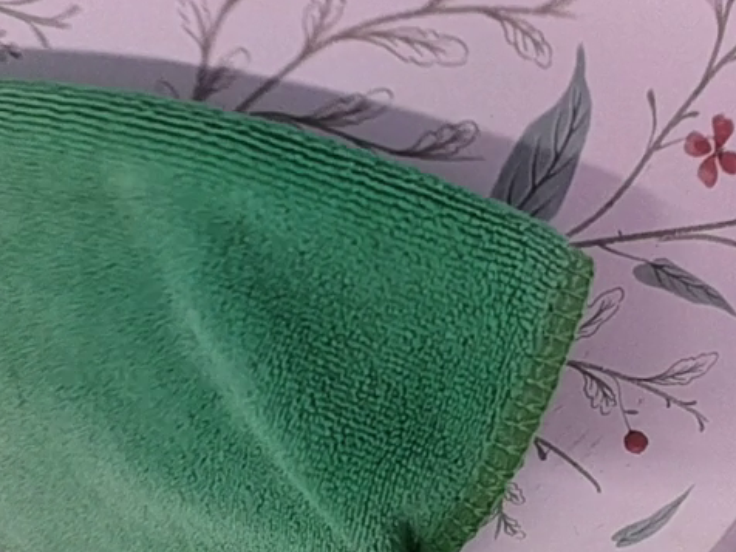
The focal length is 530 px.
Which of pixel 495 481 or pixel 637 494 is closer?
pixel 495 481

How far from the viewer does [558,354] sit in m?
0.088

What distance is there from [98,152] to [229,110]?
1.00 inches

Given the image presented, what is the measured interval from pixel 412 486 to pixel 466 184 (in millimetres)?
56

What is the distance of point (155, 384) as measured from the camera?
10.8 cm

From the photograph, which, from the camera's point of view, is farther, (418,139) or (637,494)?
(637,494)

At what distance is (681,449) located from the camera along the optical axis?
0.362 ft

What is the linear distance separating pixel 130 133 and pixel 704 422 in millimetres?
140

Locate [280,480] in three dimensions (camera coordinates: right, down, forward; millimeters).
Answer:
(-20, 45, 111)

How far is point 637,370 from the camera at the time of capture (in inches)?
4.05

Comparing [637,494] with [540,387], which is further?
[637,494]

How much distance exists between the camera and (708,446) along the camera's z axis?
0.360 ft

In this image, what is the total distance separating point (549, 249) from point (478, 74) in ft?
0.106

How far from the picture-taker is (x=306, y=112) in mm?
88

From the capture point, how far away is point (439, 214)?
8.6 cm

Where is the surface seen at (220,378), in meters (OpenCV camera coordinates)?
(-0.030, 0.020, 0.103)

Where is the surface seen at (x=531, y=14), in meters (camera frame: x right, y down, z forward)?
(0.027, -0.045, 0.080)

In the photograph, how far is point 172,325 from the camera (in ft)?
0.334

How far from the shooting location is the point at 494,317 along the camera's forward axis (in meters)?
0.088

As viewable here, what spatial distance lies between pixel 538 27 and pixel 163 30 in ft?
0.217

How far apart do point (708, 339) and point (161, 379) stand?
0.121 meters
